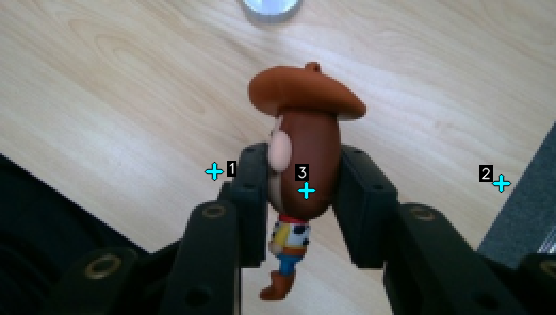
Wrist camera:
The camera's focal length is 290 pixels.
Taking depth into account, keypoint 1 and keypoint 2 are 26.0 cm apart.
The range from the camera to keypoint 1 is 26.0 cm.
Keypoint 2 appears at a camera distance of 25.5 cm.
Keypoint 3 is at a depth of 8.8 cm.
